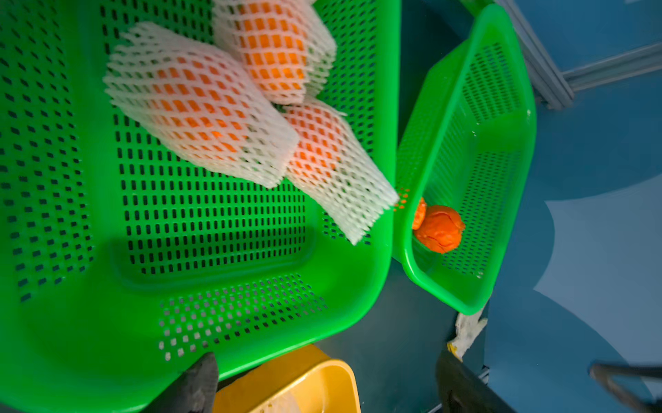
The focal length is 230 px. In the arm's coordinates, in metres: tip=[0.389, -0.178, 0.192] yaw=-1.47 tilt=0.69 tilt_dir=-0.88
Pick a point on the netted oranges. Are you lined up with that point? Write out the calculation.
Netted oranges: pixel (201, 103)
Spot straight below the gripper: (230, 257)
Gap right in the picture ≈ -0.028 m
Gap up in the picture ≈ 0.117 m
Picture right, in the arm's axes = (cos(yaw), sin(yaw)) = (cos(-1.47), sin(-1.47)) = (0.101, -0.995)
Picture up, in the arm's axes = (-sin(yaw), cos(yaw)) = (0.995, 0.101)
Move = gap right × picture right + gap up × picture up = -0.028 × (0.101, -0.995) + 0.117 × (0.995, 0.101) = (0.114, 0.040) m
New position = tip + move = (0.389, -0.178) + (0.114, 0.040) = (0.503, -0.138) m
Length of the move = √(0.114² + 0.040²) = 0.121 m
Lined up (within 0.02 m)? 0.121 ≥ 0.02, so no
